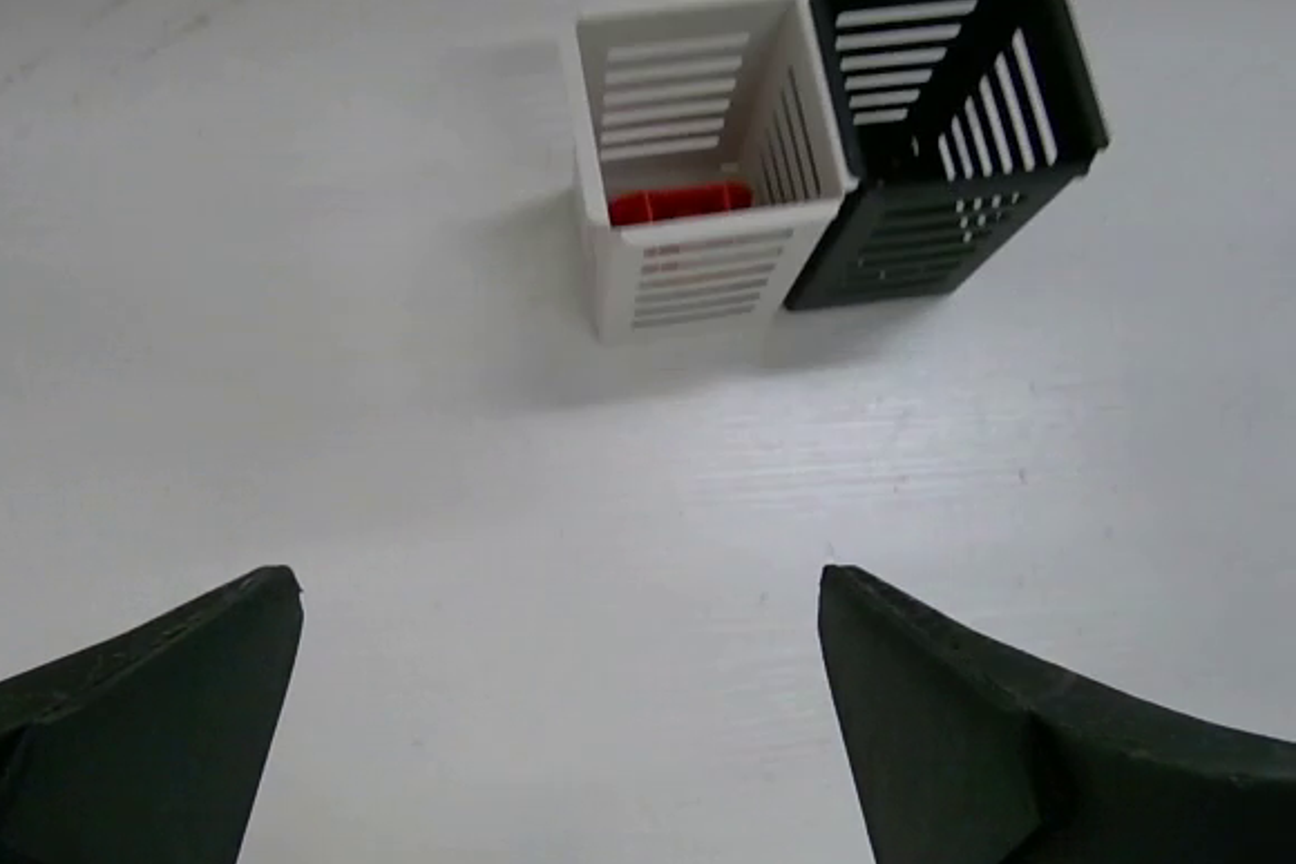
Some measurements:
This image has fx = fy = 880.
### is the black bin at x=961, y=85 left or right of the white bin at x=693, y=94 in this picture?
right

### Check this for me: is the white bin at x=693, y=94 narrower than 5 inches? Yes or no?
Yes

